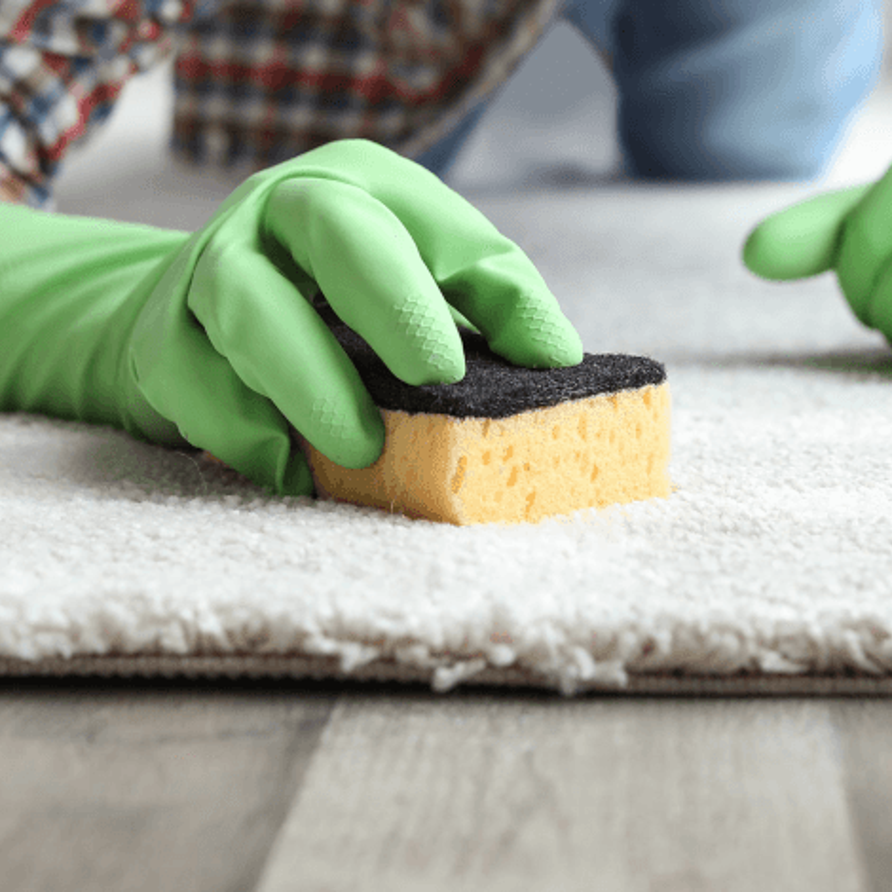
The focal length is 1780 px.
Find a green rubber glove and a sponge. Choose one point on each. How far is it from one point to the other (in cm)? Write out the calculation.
Green rubber glove: at (217, 312), depth ≈ 52.3 cm
Sponge: at (509, 439), depth ≈ 50.6 cm
Gap across the image ≈ 9.3 cm
Depth gap = 52.3 − 50.6 = 1.7 cm
Total distance = √(gap across the image² + depth gap²) = √(9.3² + 1.7²) = 9.5 cm
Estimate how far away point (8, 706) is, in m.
0.438
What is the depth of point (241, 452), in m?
0.553
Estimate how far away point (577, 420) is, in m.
0.518
